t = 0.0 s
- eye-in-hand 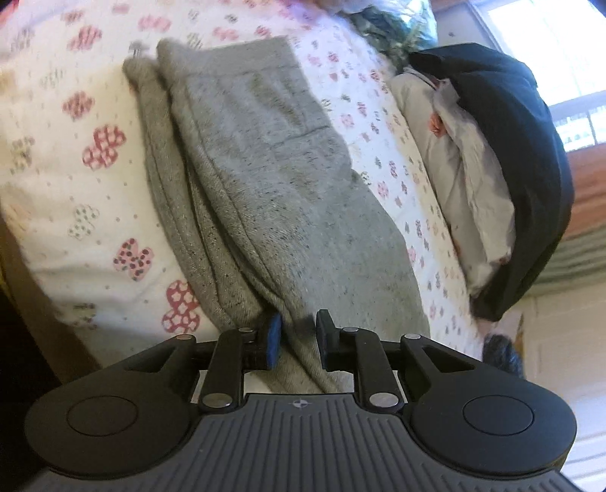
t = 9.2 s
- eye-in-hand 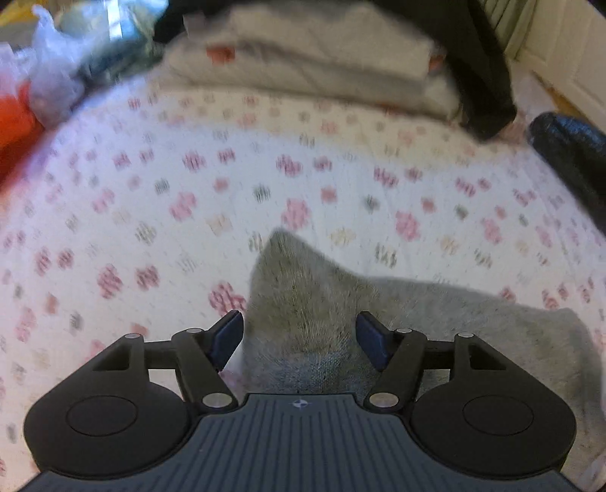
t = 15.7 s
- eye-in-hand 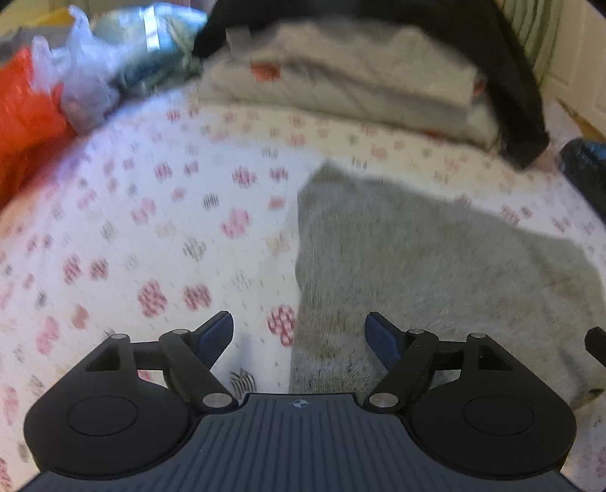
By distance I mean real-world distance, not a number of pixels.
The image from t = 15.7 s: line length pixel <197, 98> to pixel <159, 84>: 21 centimeters
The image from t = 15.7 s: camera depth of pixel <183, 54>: 55 centimeters
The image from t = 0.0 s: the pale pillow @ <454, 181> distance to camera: 54 centimeters
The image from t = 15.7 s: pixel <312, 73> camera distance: 38 centimeters
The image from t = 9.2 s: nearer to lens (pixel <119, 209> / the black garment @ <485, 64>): Pixel <119, 209>
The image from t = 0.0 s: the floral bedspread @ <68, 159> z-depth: 11 centimeters
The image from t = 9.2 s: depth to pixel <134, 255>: 22 centimeters
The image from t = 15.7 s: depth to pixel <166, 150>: 36 centimeters
